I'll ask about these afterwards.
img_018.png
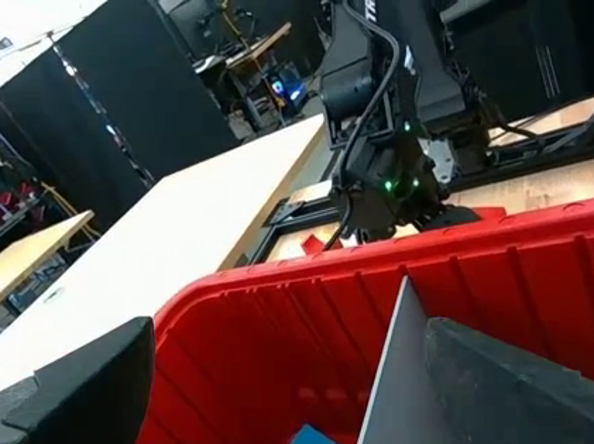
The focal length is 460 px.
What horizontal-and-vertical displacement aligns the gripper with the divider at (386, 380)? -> You'd go 6.4 cm right and 9.3 cm down.
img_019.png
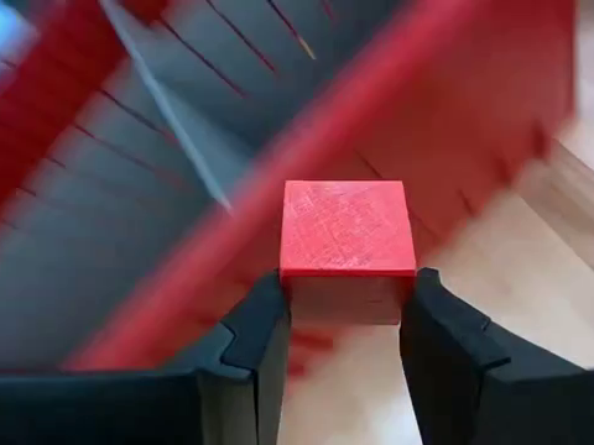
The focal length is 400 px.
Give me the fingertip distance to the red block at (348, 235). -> The fingertips are 2.0 cm from the red block at (348, 235).
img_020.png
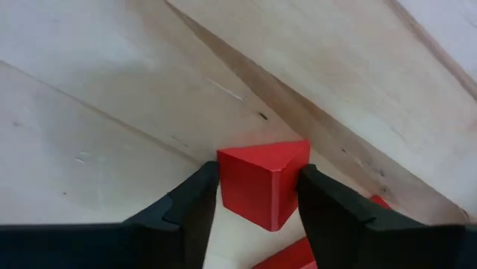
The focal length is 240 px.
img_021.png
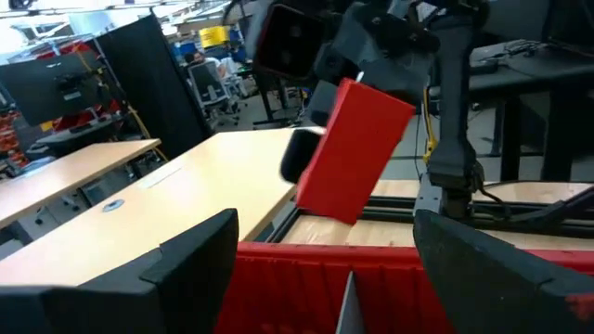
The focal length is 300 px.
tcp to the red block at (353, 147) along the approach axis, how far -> 2.4 cm along the approach axis.
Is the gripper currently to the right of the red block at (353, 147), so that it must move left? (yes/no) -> no
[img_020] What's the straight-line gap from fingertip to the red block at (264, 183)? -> It's 2.2 cm.
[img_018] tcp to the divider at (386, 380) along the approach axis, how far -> Roughly 11.4 cm ahead of the tips.
